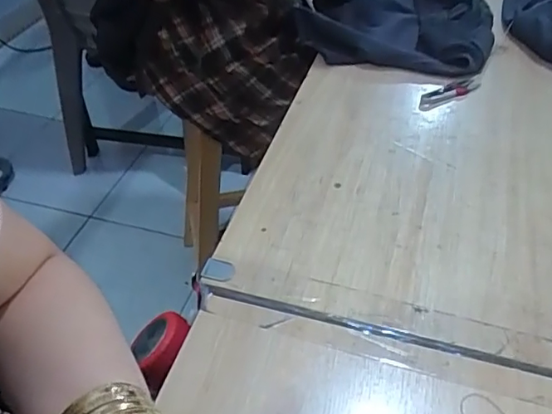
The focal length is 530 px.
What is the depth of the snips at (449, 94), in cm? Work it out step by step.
Opposite edges: (418, 107), (480, 83)
True size ≈ 8.8 cm
Size in the image = √((480 − 418)² + (107 − 83)²) = 66 px
Depth = focal length × true size / size in the image = 530 × 8.8 / 66 = 70.7 cm
